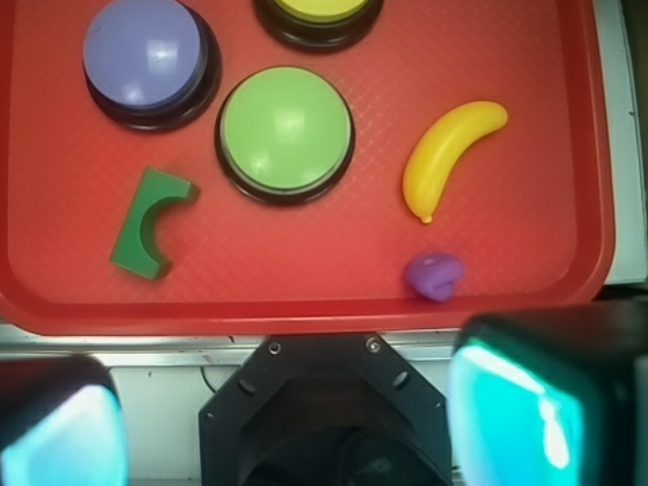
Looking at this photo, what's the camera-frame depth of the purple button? approx. 9.4 in
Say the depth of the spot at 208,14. approx. 10.9 in
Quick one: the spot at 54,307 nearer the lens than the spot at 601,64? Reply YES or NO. YES
